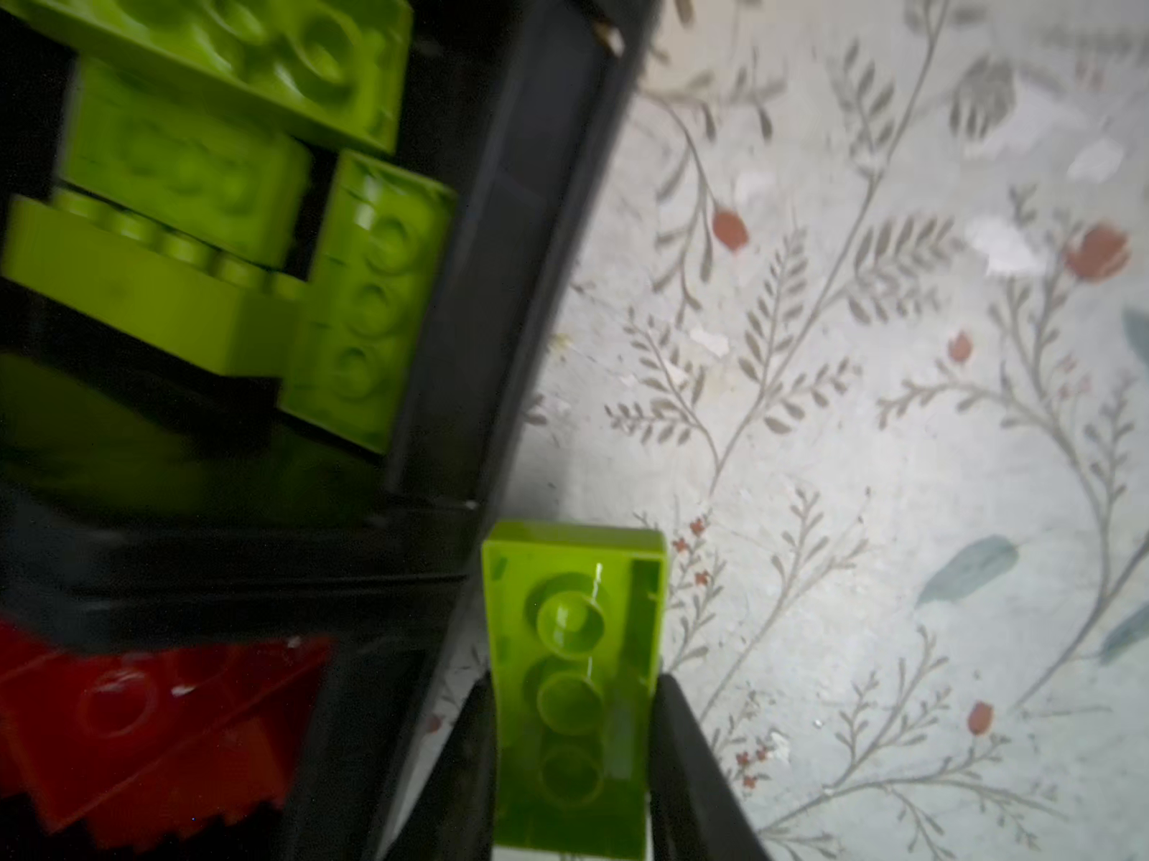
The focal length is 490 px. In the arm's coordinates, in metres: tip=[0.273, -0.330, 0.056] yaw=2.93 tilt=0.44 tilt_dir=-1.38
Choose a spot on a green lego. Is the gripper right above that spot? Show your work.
Green lego: at (573, 596)
Where the gripper would land: (568, 703)
Offset right in the image ≈ 0.003 m
Offset up in the image ≈ 0.023 m
Image right, in the arm's axes = (cos(yaw), sin(yaw)) = (cos(2.93), sin(2.93)) = (-0.978, 0.210)
Image up, in the arm's axes = (-sin(yaw), cos(yaw)) = (-0.210, -0.978)
Move = offset right × image right + offset up × image up = 0.003 × (-0.978, 0.210) + 0.023 × (-0.210, -0.978) = (-0.008, -0.022) m
Target = tip + move = (0.273, -0.330) + (-0.008, -0.022) = (0.265, -0.352) m
Length of the move = √((-0.008)² + (-0.022)²) = 0.023 m
Lined up (within 0.02 m)? 0.023 ≥ 0.02, so no
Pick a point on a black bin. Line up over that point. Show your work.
Black bin: at (507, 260)
Where the gripper would land: (568, 703)
Offset right in the image ≈ -0.011 m
Offset up in the image ≈ 0.081 m
Image right, in the arm's axes = (cos(yaw), sin(yaw)) = (cos(2.93), sin(2.93)) = (-0.978, 0.210)
Image up, in the arm's axes = (-sin(yaw), cos(yaw)) = (-0.210, -0.978)
Move = offset right × image right + offset up × image up = -0.011 × (-0.978, 0.210) + 0.081 × (-0.210, -0.978) = (-0.006, -0.082) m
Target = tip + move = (0.273, -0.330) + (-0.006, -0.082) = (0.267, -0.412) m
Length of the move = √((-0.006)² + (-0.082)²) = 0.082 m
Lined up already (within 0.02 m)? 0.082 ≥ 0.02, so no
